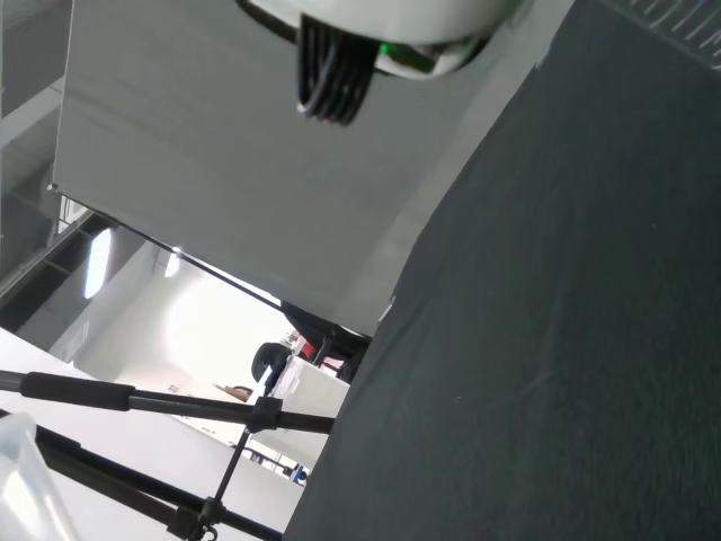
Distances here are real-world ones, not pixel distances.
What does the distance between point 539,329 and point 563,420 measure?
73 millimetres

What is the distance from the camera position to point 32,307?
248.29 inches

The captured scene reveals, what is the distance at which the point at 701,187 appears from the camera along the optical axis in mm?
220

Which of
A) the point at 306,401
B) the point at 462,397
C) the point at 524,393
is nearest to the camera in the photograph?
the point at 524,393

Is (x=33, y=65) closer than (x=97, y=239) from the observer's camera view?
Yes

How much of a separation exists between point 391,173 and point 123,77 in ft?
2.509

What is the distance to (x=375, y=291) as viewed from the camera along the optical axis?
232.3 centimetres

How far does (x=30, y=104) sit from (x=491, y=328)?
5.947 m

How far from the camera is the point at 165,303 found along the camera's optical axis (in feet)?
24.552

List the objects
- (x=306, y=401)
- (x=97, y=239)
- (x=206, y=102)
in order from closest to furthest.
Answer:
(x=206, y=102), (x=306, y=401), (x=97, y=239)

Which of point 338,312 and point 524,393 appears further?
point 338,312

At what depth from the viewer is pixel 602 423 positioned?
0.199 meters

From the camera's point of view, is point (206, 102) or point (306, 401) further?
point (306, 401)

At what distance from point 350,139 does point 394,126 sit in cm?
13.0

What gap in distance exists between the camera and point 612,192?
0.977 ft

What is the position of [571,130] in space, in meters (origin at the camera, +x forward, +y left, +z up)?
(0.432, -0.130, 0.088)

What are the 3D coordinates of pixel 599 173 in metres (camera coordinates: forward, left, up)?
(0.330, -0.113, 0.047)

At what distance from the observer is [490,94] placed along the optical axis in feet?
5.612

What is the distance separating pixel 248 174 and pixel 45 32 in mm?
4289

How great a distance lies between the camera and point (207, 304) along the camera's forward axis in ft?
24.674

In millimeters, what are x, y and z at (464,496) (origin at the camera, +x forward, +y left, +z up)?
(271, -40, -88)

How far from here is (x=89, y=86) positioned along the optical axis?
1.901m

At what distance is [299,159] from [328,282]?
1.708ft
